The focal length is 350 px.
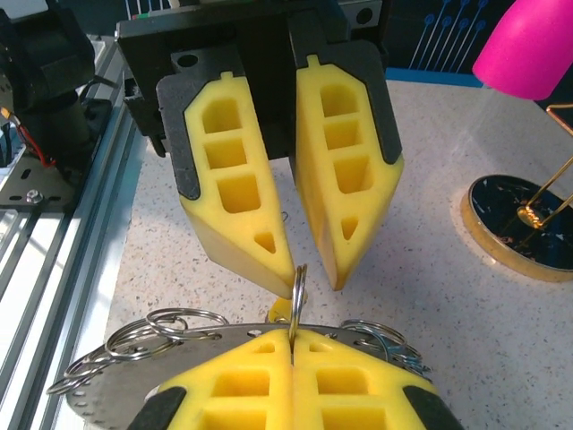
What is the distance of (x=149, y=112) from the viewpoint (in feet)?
0.430

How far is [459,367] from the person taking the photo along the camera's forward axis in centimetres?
30.1

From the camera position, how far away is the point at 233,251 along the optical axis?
0.094 m

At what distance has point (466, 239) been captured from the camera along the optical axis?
0.406m

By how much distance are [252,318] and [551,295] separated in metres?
0.319

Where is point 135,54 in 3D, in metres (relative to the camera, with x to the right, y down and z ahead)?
(-0.048, -0.052, 0.110)

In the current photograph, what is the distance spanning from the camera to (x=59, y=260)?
12.41 inches

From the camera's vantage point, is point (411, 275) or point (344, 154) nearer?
point (344, 154)

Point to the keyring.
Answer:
(296, 305)

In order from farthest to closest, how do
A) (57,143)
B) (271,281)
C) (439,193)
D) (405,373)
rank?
(439,193) → (57,143) → (271,281) → (405,373)

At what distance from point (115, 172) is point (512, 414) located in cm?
45.6

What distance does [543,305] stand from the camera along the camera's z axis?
0.358 m

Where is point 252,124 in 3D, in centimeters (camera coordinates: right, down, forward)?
(-1.0, -2.7, 10.0)

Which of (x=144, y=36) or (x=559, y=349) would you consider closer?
(x=144, y=36)

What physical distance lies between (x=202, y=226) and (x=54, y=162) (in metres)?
0.367

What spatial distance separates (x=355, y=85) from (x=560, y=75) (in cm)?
34.9

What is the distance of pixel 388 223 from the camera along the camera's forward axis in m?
0.405

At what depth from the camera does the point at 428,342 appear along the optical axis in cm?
31.3
